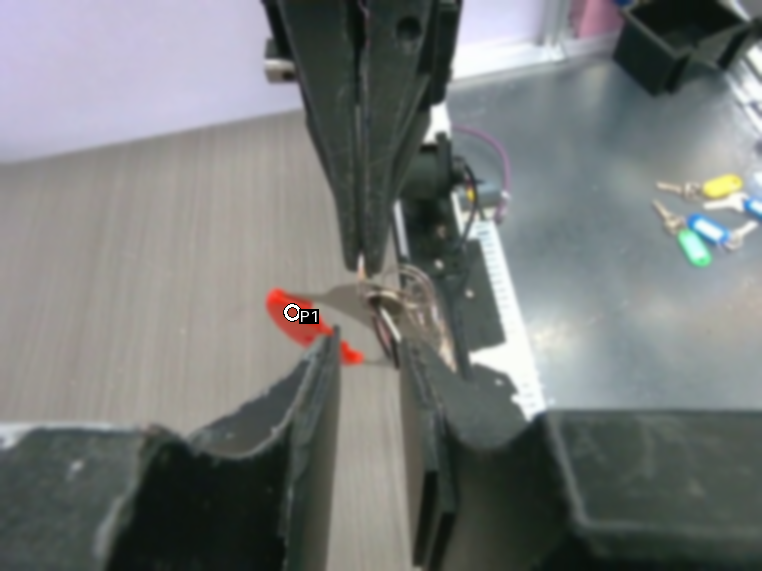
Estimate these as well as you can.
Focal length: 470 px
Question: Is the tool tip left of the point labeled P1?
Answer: no

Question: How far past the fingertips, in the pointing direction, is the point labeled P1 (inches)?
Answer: The fingertips would come level with the point labeled P1 after a forward move of 2.1 inches.

